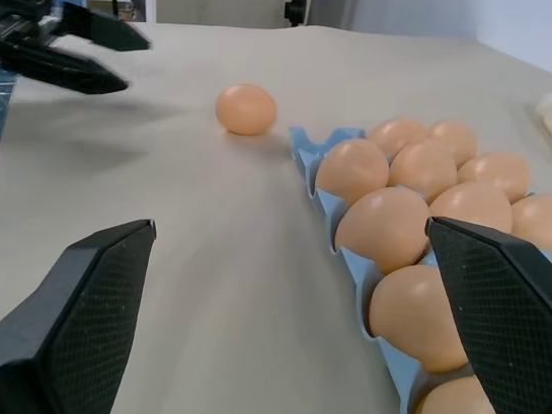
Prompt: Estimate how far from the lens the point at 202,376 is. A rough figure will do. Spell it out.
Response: one hundred sixty-four millimetres

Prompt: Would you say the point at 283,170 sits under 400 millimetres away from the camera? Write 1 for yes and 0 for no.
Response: 1

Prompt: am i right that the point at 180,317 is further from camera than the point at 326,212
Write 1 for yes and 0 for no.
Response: 0

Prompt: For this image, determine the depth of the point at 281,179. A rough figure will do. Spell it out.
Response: two hundred ninety-four millimetres

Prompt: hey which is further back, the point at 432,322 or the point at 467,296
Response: the point at 432,322

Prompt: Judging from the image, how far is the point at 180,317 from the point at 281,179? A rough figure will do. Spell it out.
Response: one hundred thirty-eight millimetres

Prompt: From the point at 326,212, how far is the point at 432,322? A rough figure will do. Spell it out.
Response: eighty-two millimetres

